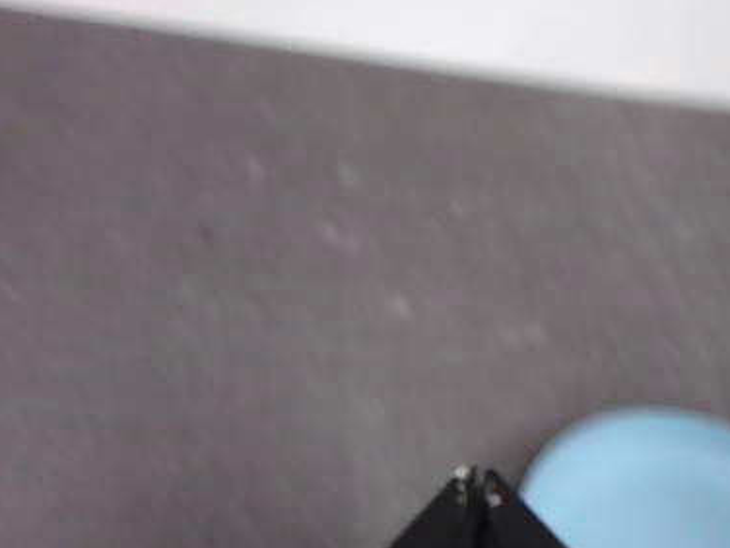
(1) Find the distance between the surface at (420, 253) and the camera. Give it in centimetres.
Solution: Roughly 59.1 cm from the viewpoint.
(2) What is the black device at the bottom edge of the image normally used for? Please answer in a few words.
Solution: Gripping and holding objects.
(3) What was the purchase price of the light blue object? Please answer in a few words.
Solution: The photo cannot show that.
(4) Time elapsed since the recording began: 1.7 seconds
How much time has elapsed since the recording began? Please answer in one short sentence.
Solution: The elapsed time is 1.7 seconds.
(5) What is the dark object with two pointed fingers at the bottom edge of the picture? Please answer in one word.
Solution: Gripper
